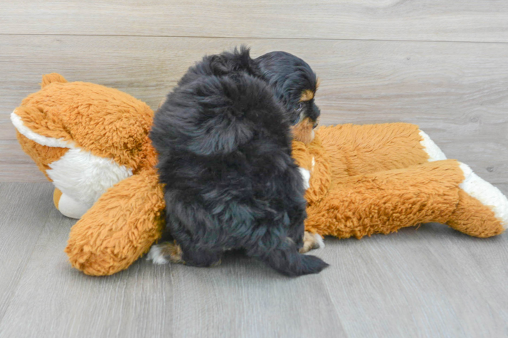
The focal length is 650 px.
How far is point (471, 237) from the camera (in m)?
0.75
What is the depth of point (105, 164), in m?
0.71
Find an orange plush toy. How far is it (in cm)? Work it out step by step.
Pixel: (331, 166)
Endpoints: (25, 151), (506, 198)
Apparent size = √((506 − 25)² + (198 − 151)²) = 483 px
Physical size ≈ 54.0 cm
Distance = focal length × physical size / apparent size = 650 × 54.0 / 483 = 72.7 cm
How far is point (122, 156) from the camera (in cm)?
71.8
